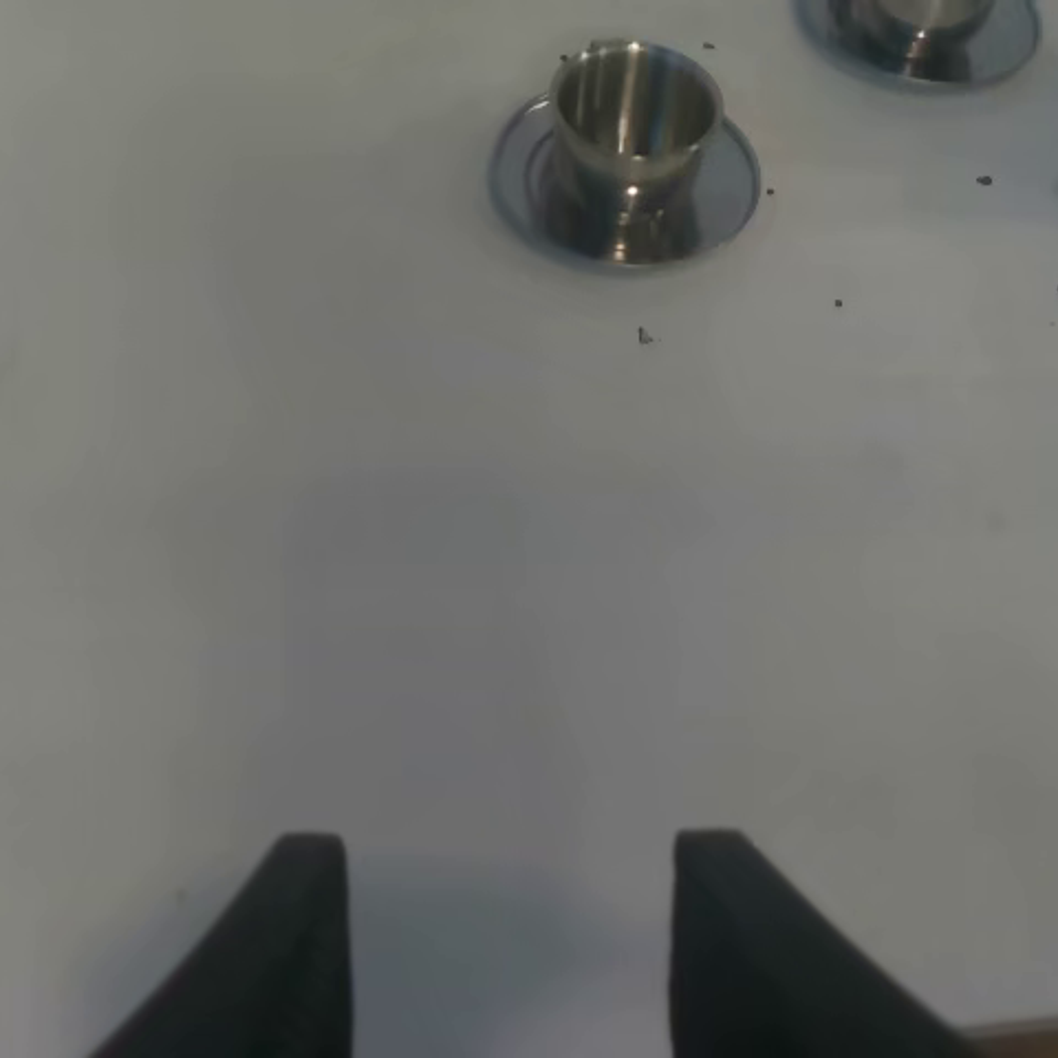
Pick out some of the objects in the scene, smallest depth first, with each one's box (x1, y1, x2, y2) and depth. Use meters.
stainless steel cup: [549, 40, 723, 229]; 0.502 m
stainless steel saucer: [489, 95, 760, 267]; 0.504 m
stainless steel saucer: [798, 0, 1040, 88]; 0.555 m

